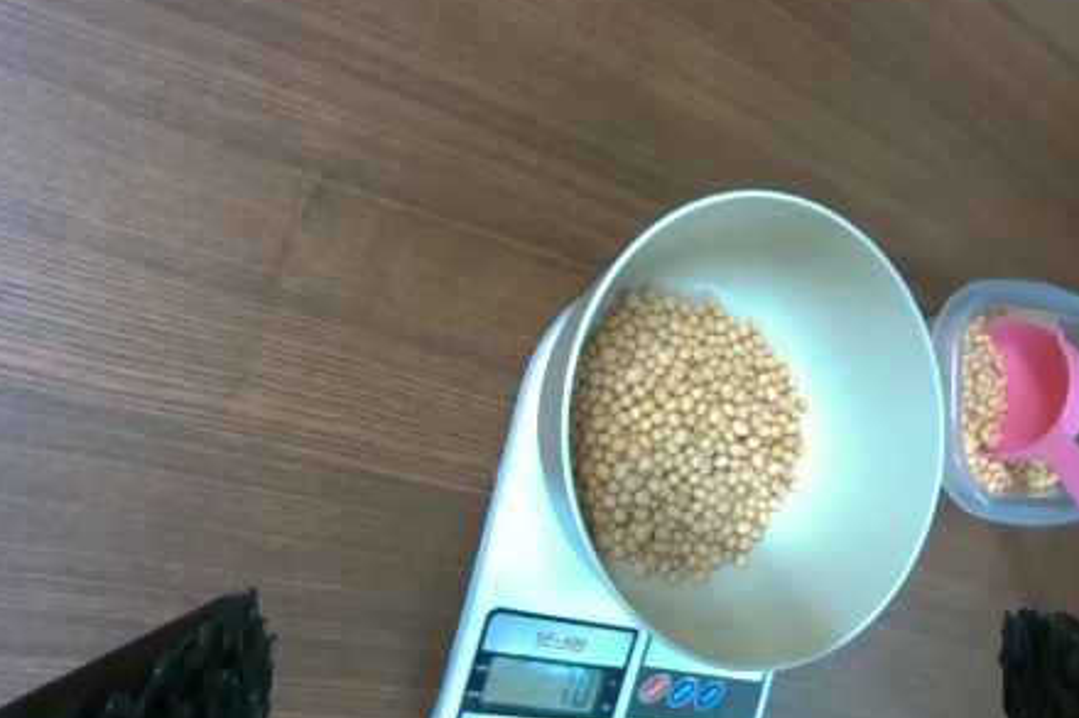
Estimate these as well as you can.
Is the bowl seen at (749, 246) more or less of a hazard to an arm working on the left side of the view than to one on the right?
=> less
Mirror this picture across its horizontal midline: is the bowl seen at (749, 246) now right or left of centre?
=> right
